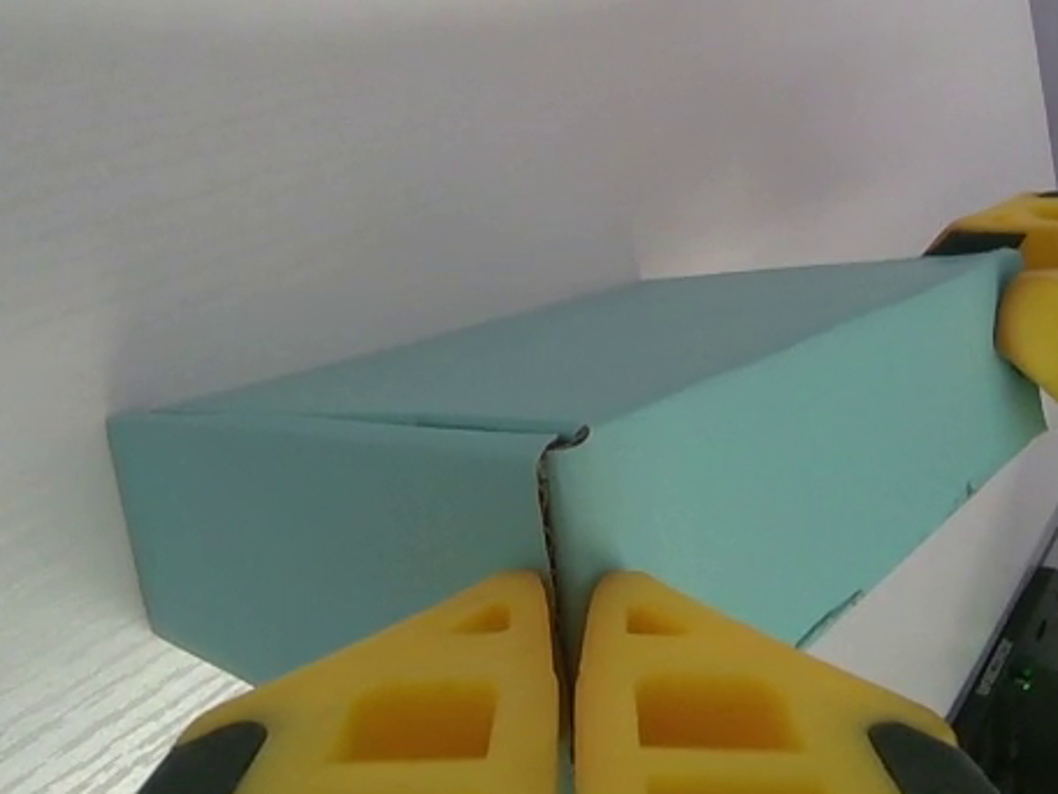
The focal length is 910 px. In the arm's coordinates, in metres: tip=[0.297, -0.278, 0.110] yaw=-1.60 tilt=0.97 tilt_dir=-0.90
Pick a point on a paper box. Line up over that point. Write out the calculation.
Paper box: pixel (750, 439)
Where the gripper would land: (338, 577)
Offset right in the picture ~ 0.031 m
Offset up in the picture ~ 0.018 m
Picture right, in the arm's axes = (cos(yaw), sin(yaw)) = (cos(-1.60), sin(-1.60)) = (-0.029, -1.000)
Picture up, in the arm's axes = (-sin(yaw), cos(yaw)) = (1.000, -0.029)
Move = offset right * picture right + offset up * picture up = 0.031 * (-0.029, -1.000) + 0.018 * (1.000, -0.029) = (0.017, -0.032) m
Goal = tip + move = (0.297, -0.278) + (0.017, -0.032) = (0.314, -0.310) m
Length of the move = sqrt(0.017**2 + (-0.032)**2) = 0.036 m
Lined up before the move (within 0.02 m)? 0.036 >= 0.02, so no
